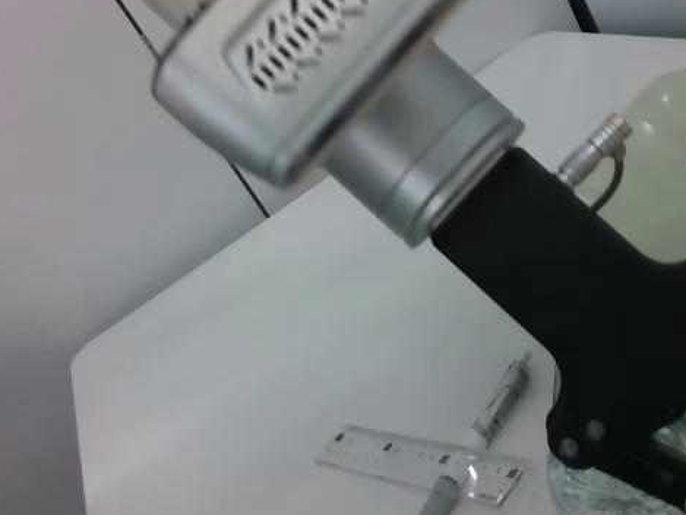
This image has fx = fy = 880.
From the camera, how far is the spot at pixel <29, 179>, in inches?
Roughly 32.9 in.
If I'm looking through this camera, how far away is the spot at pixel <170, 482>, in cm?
59.3 cm.
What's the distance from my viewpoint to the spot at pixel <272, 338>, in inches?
Somewhere near 26.9 in.
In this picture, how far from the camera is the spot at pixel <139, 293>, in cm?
Around 90.6 cm.
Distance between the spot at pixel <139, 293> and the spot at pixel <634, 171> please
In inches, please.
Best guess: 21.4 in.
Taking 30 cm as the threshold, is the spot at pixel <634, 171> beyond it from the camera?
Yes.
